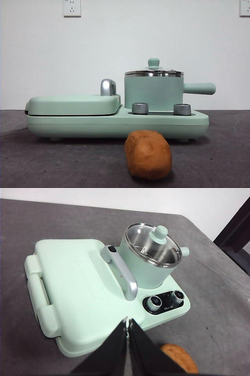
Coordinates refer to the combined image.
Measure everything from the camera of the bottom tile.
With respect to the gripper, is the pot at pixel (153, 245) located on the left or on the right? right
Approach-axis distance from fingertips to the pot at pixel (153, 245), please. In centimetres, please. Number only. 33.7
